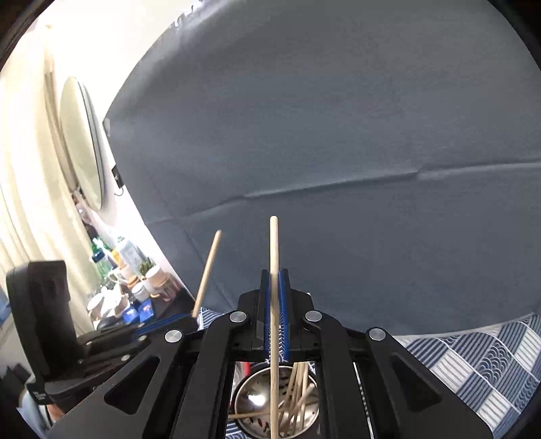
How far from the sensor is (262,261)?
0.336 metres

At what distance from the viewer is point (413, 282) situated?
0.745 ft

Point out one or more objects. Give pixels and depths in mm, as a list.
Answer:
- cup (253, 402): 187 mm

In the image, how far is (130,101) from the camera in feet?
0.950

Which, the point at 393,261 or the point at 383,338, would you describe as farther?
the point at 393,261

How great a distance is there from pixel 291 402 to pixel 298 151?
0.954 feet

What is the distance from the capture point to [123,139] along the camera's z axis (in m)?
0.356

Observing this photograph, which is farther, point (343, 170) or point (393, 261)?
point (393, 261)

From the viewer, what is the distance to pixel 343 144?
0.188 meters

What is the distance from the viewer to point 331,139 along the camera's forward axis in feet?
0.627

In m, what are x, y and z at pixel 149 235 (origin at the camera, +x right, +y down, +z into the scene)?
(-0.341, 0.032, 0.525)

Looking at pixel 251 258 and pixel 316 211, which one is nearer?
pixel 316 211

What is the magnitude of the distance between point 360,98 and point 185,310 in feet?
2.242

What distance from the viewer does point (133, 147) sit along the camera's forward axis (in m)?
0.349

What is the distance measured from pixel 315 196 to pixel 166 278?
53.1 centimetres

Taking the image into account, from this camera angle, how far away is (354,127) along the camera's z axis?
0.174m

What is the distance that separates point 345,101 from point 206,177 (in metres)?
0.216

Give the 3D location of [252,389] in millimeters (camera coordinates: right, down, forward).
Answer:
(-20, 204, 197)
